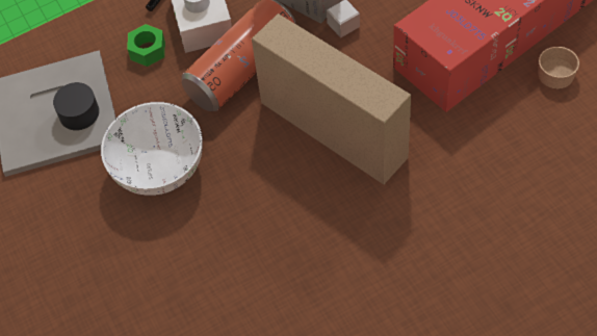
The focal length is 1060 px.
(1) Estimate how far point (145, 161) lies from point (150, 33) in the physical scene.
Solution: 15.9 centimetres
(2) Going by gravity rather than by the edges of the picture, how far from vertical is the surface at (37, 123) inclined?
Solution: 90°
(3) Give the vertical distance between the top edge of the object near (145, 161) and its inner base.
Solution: 4.1 centimetres
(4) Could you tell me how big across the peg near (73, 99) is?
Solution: 4.4 centimetres
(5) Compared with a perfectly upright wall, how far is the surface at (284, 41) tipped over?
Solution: 90°
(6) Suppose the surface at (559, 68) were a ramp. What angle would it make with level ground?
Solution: 0°
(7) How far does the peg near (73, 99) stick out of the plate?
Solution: 2.6 centimetres
